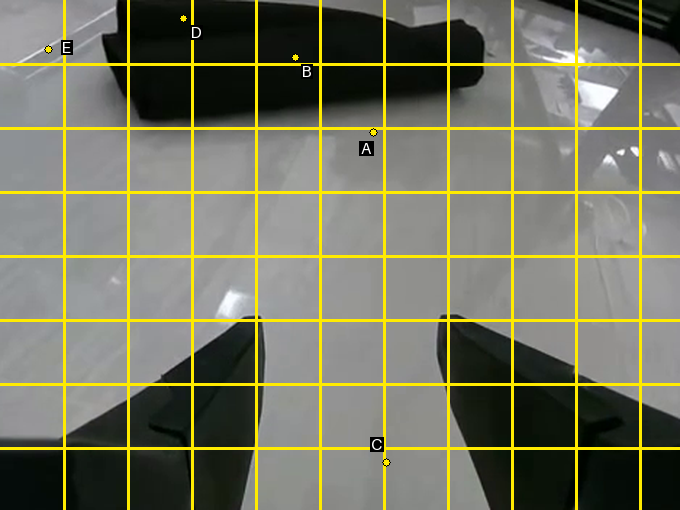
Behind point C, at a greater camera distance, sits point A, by 140 millimeters.
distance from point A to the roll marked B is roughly 64 millimeters
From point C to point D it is 247 millimeters.
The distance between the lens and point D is 256 millimeters.
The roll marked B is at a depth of 272 millimeters.
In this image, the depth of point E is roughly 245 millimeters.
